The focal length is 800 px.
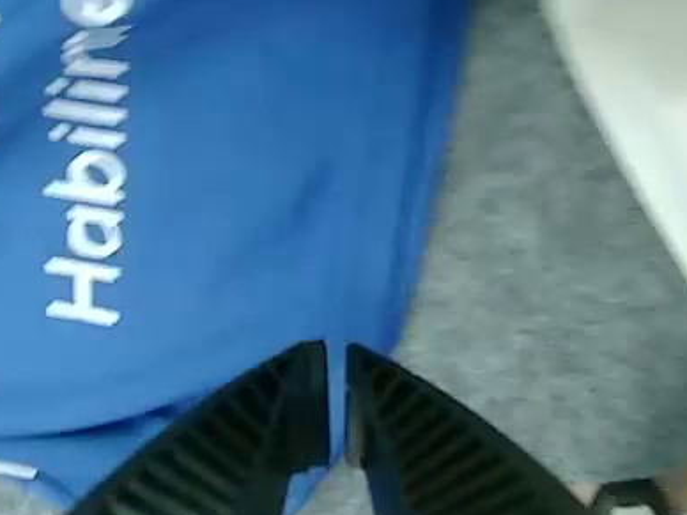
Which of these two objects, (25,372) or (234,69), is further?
(25,372)

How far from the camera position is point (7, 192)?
0.695 feet

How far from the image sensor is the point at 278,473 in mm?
115

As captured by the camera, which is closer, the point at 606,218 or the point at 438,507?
the point at 438,507

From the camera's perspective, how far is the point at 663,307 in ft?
0.68

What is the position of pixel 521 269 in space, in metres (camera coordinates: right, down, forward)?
(0.046, 0.003, 0.207)

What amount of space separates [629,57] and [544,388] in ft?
0.29

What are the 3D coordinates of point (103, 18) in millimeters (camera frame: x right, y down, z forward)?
(-54, -54, 179)

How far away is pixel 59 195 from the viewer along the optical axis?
211 mm

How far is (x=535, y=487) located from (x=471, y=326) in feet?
0.39

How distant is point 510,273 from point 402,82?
2.27 inches

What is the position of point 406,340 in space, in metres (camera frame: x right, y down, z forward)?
(0.017, 0.023, 0.217)

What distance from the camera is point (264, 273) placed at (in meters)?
0.21

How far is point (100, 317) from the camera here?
0.726 ft

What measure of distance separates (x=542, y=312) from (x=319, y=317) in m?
0.06

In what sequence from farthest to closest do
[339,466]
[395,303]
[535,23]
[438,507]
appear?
[339,466], [395,303], [535,23], [438,507]

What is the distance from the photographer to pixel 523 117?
19.4 cm

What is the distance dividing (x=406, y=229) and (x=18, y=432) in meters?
0.12

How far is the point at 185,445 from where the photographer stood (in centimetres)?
10.5

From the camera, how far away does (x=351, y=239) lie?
20.5cm

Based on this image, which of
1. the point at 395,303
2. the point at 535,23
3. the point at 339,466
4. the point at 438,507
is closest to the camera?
the point at 438,507

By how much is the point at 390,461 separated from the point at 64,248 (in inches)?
5.49
